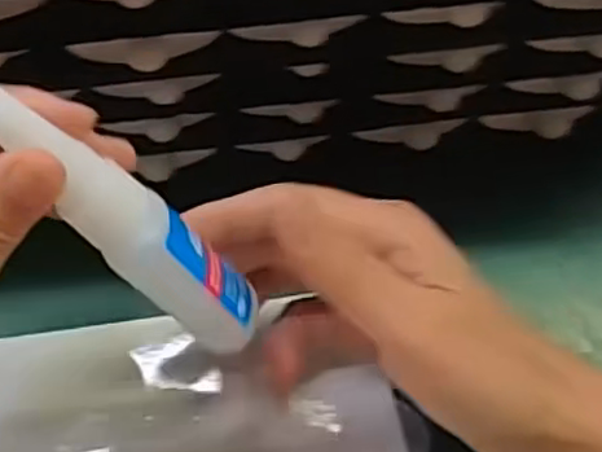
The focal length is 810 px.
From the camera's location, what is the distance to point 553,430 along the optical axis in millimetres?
263

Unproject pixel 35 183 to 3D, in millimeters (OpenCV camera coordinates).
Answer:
(-68, -11, 201)

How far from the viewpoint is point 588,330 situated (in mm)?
355

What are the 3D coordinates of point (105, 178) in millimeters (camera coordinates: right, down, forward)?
(-55, -14, 225)

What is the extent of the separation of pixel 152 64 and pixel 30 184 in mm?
102

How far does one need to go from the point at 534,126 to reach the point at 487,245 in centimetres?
5.9

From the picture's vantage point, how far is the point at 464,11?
0.306 m

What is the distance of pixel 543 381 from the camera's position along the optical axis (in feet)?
0.860

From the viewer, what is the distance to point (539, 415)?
0.849 ft

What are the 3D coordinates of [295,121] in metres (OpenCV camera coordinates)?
(-0.003, -0.045, 0.345)

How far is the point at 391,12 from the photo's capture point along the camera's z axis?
12.12 inches

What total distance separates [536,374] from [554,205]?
14.6 centimetres

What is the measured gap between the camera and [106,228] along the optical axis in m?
0.229

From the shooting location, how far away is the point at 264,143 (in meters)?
0.370

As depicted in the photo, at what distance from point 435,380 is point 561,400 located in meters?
0.042

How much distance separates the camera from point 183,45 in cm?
29.4
